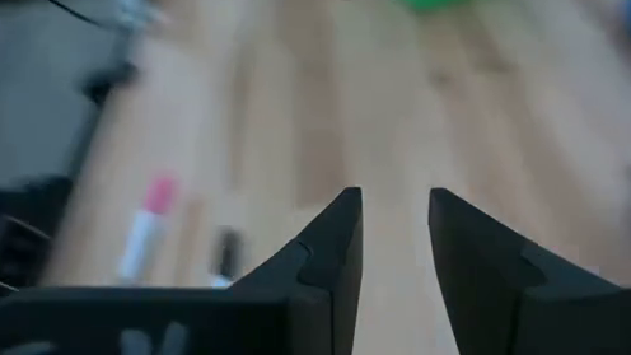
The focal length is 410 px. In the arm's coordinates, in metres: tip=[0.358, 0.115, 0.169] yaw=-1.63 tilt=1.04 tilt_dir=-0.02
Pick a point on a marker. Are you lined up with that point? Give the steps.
Marker: at (146, 225)
Going straight down, the gripper lands at: (393, 345)
Error right in the picture ≈ -0.186 m
Error up in the picture ≈ 0.086 m
Picture right, in the arm's axes = (cos(yaw), sin(yaw)) = (cos(-1.63), sin(-1.63)) = (-0.059, -0.998)
Picture up, in the arm's axes = (-sin(yaw), cos(yaw)) = (0.998, -0.059)
Move = error right · picture right + error up · picture up = -0.186 · (-0.059, -0.998) + 0.086 · (0.998, -0.059) = (0.097, 0.181) m
Goal = tip + move = (0.358, 0.115) + (0.097, 0.181) = (0.455, 0.296) m
Length of the move = √(0.097² + 0.181²) = 0.205 m
Lined up (within 0.02 m)? 0.205 ≥ 0.02, so no
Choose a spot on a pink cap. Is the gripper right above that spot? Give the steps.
Pink cap: at (158, 204)
Going straight down, the gripper lands at: (393, 345)
Error right in the picture ≈ -0.185 m
Error up in the picture ≈ 0.107 m
Picture right, in the arm's axes = (cos(yaw), sin(yaw)) = (cos(-1.63), sin(-1.63)) = (-0.059, -0.998)
Picture up, in the arm's axes = (-sin(yaw), cos(yaw)) = (0.998, -0.059)
Move = error right · picture right + error up · picture up = -0.185 · (-0.059, -0.998) + 0.107 · (0.998, -0.059) = (0.118, 0.178) m
Goal = tip + move = (0.358, 0.115) + (0.118, 0.178) = (0.476, 0.293) m
Length of the move = √(0.118² + 0.178²) = 0.214 m
Lined up (within 0.02 m)? 0.214 ≥ 0.02, so no
